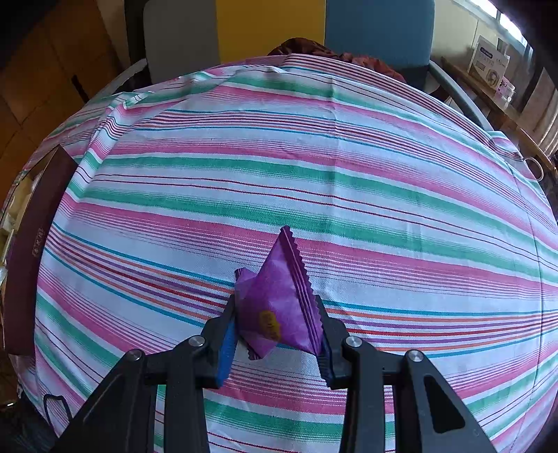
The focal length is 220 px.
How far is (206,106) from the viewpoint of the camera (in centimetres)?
20.4

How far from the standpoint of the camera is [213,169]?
16.9 cm

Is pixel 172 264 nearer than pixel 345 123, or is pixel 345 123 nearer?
pixel 172 264

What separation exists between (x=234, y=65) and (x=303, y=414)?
1.357 ft

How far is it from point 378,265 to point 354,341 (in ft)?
0.238

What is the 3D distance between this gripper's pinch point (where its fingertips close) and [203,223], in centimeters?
7.6

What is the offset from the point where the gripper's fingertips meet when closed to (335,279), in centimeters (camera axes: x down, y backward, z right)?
(-1.4, -0.1, 3.7)

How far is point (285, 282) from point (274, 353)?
5.2 cm

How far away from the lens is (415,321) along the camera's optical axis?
4.50 inches

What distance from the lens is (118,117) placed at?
0.227m

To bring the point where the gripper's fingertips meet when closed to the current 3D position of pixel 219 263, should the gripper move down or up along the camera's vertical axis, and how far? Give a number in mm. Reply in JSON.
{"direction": "up", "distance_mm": 23}

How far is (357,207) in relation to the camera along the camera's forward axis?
0.493 ft

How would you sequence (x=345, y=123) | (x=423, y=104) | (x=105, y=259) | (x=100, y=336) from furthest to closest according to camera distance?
(x=423, y=104) > (x=345, y=123) > (x=105, y=259) > (x=100, y=336)

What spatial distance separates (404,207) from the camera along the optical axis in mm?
148

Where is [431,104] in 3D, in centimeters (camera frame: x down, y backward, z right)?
(-21.2, -20.7, 24.0)

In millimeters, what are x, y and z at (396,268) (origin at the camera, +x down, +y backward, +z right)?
(17, -130, 84)

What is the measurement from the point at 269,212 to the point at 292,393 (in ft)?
0.394

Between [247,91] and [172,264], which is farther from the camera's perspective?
[247,91]

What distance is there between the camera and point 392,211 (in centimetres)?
14.8

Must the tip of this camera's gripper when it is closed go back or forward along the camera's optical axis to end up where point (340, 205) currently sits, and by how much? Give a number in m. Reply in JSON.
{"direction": "forward", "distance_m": 0.022}

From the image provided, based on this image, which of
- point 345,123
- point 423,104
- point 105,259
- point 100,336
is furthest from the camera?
point 423,104

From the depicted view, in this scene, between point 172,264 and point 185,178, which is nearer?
point 172,264

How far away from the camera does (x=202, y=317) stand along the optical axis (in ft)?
0.401

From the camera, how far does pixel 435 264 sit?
0.420ft

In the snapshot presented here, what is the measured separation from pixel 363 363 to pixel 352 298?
0.210 ft

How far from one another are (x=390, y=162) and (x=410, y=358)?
0.543 ft

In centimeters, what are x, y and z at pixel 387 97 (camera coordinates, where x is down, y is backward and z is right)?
(-19.2, -20.4, 14.9)
